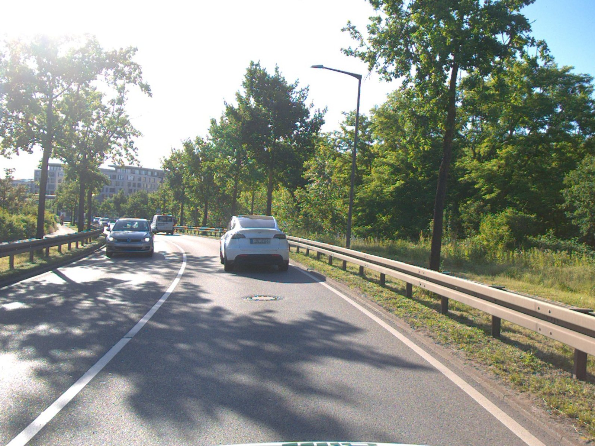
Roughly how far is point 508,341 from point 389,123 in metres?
39.5

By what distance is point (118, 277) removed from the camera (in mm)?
15648

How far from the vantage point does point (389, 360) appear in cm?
660

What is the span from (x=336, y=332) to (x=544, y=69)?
653cm

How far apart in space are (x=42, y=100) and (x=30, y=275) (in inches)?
308

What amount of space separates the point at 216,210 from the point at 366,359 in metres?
72.0

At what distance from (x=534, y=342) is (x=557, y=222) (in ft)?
112

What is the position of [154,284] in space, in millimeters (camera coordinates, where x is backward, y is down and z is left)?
(-14002, 1372, 3325)

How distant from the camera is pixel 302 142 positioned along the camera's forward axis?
3542cm

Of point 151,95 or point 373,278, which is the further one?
point 151,95

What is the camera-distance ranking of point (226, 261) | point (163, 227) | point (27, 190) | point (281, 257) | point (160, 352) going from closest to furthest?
point (160, 352) < point (281, 257) < point (226, 261) < point (27, 190) < point (163, 227)

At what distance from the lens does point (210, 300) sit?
11510 mm

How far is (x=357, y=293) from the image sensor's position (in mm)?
12326

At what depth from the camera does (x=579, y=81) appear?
33.1 metres

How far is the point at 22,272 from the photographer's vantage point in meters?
15.5

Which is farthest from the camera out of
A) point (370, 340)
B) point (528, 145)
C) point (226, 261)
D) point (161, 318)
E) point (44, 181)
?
point (528, 145)

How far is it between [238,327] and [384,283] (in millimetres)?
5836

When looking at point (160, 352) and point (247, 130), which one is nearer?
point (160, 352)

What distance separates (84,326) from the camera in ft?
28.4

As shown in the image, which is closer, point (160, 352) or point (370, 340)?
point (160, 352)

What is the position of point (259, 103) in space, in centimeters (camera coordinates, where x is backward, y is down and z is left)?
(-3448, -657, 222)

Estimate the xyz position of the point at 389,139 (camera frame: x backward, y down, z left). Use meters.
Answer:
(-45.65, -6.06, -7.01)

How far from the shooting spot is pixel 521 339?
7.52 metres
